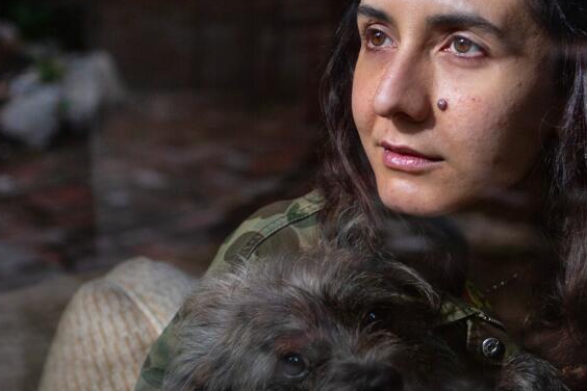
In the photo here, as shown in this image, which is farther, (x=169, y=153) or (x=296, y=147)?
(x=169, y=153)

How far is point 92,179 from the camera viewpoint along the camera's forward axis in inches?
132

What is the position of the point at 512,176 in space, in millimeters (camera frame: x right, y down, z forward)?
(254, -22, 1149)

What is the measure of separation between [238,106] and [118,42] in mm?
860

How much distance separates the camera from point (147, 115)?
321 centimetres

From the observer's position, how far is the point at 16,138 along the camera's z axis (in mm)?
3643

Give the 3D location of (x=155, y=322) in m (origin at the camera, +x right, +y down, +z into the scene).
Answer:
(-0.21, 0.20, 1.57)

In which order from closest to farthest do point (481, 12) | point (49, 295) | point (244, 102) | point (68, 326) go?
1. point (481, 12)
2. point (68, 326)
3. point (49, 295)
4. point (244, 102)

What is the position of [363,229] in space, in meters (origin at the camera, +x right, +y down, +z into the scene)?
(0.09, 0.04, 1.22)

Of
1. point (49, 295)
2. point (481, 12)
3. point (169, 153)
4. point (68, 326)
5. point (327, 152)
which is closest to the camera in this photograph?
point (481, 12)

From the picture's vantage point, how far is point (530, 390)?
3.63ft

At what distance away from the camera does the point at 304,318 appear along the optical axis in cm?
109

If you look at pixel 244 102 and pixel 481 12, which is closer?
pixel 481 12

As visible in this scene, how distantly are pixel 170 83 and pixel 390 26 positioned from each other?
6.08 ft

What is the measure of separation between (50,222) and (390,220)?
2117mm

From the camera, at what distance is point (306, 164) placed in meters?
1.57

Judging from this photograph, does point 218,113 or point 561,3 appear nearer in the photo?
point 561,3

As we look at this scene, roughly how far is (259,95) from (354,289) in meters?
1.35

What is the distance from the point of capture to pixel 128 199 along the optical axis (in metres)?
3.11

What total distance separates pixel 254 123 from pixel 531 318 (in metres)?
1.36

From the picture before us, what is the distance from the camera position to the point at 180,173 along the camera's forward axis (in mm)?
2895

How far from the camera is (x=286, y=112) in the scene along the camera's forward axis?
2.20m

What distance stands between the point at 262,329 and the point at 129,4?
2257 millimetres
